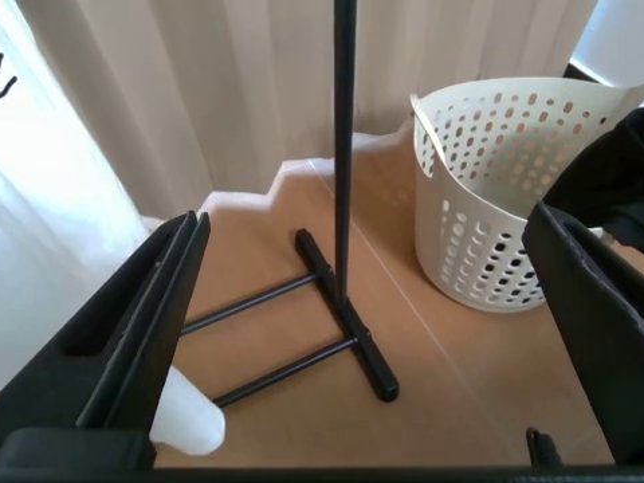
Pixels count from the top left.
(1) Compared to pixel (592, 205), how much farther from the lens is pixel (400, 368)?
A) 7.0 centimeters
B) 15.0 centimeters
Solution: B) 15.0 centimeters
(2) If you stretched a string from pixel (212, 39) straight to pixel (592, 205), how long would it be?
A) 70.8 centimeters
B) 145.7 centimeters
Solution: A) 70.8 centimeters
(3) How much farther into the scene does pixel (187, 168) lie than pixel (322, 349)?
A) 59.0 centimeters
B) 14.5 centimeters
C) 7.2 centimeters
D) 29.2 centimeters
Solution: B) 14.5 centimeters
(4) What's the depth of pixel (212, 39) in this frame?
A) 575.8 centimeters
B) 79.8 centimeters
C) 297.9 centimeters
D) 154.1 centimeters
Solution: B) 79.8 centimeters
